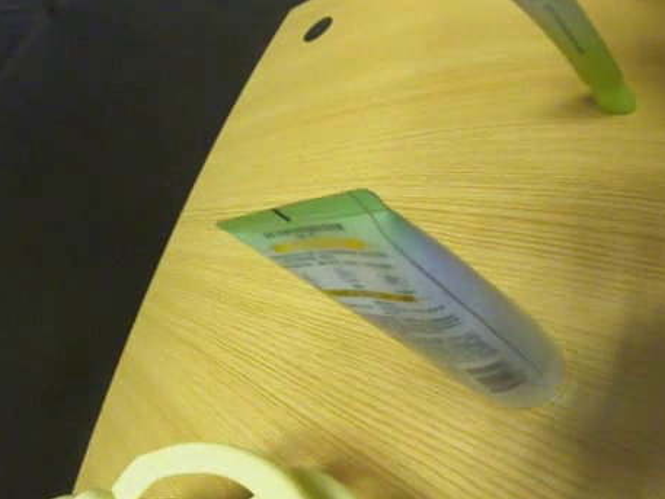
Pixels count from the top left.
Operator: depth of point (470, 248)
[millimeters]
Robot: 275mm
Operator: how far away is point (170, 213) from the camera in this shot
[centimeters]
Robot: 61.4cm
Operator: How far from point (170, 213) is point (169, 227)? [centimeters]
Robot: 2.4cm
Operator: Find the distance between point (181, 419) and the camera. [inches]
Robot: 15.7in
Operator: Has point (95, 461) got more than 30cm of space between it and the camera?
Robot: yes
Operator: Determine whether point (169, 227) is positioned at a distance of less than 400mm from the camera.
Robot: no
